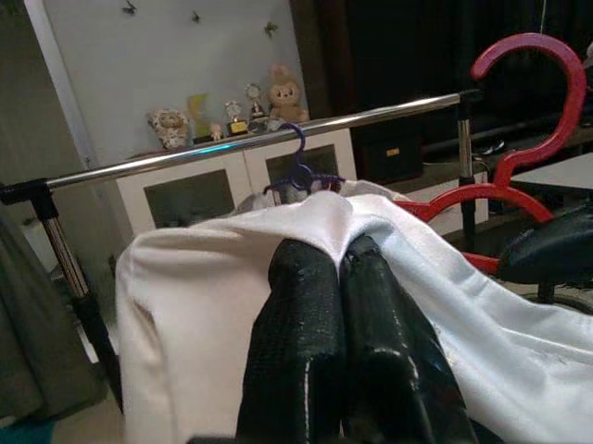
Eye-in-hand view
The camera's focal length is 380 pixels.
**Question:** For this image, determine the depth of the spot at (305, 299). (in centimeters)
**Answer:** about 6.5 cm

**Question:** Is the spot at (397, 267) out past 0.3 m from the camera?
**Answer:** no

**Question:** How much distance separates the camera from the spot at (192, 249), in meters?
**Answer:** about 0.145 m

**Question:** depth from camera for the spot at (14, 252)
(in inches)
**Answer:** about 42.1 in

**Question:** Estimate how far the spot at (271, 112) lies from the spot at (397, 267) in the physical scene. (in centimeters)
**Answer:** about 130.4 cm

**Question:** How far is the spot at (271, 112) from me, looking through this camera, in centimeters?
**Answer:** about 133.7 cm

